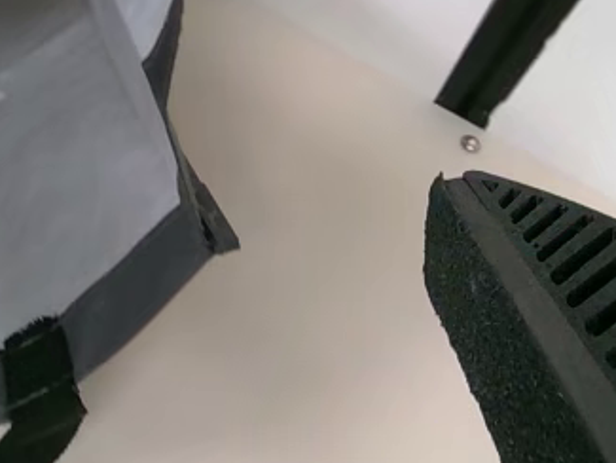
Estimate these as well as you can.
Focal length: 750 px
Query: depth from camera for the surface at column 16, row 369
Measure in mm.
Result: Approximately 271 mm.
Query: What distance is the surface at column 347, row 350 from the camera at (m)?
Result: Approximately 0.428 m.
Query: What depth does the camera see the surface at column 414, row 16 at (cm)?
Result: Approximately 48.7 cm.
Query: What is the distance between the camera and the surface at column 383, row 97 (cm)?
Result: Approximately 52.5 cm.
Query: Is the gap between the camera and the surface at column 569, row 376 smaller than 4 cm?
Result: No.
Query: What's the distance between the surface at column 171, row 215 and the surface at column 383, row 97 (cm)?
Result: Approximately 29.2 cm.
